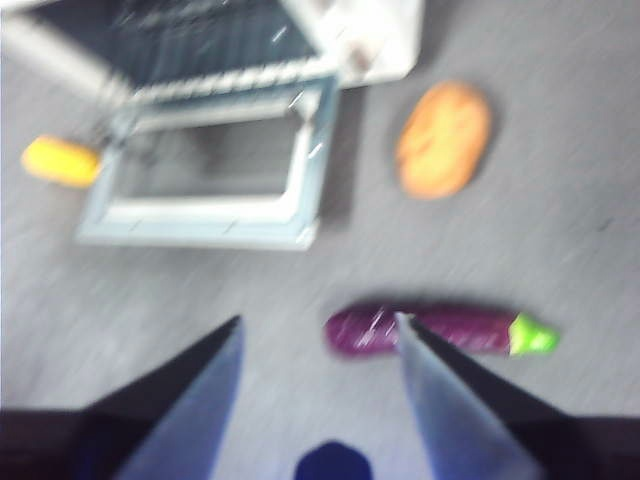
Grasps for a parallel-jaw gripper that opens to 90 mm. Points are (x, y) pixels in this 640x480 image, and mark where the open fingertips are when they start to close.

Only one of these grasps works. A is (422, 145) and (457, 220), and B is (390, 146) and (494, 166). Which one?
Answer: B

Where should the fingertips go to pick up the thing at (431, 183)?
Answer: [[399, 133], [492, 160]]

